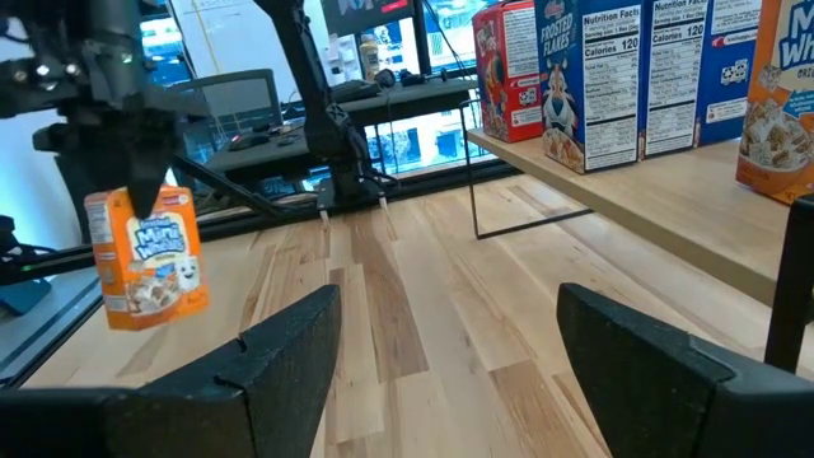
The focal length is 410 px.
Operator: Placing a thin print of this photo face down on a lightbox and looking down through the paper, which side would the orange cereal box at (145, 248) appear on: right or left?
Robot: right
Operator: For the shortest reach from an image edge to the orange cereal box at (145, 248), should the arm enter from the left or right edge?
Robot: left
